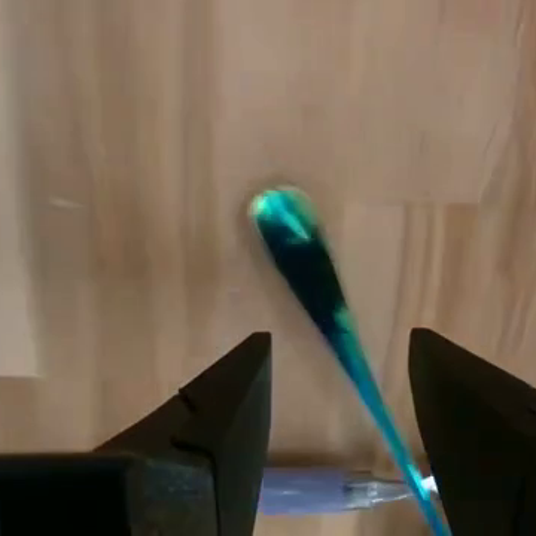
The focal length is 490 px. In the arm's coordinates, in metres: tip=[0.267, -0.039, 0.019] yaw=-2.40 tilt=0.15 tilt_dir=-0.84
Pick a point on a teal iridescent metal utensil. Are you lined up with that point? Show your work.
Teal iridescent metal utensil: pixel (311, 283)
Spot straight below the gripper: (334, 314)
Gap right in the image: about -0.005 m
Gap up in the image: about 0.009 m
Image right, in the arm's axes = (cos(yaw), sin(yaw)) = (cos(-2.40), sin(-2.40)) = (-0.737, -0.675)
Image up, in the arm's axes = (-sin(yaw), cos(yaw)) = (0.675, -0.737)
Move = gap right * image right + gap up * image up = -0.005 * (-0.737, -0.675) + 0.009 * (0.675, -0.737) = (0.010, -0.003) m
Goal = tip + move = (0.267, -0.039) + (0.010, -0.003) = (0.277, -0.042) m
Length of the move = sqrt(0.010^2 + (-0.003)^2) = 0.010 m
Lined up (within 0.02 m)? 0.010 < 0.02, so yes
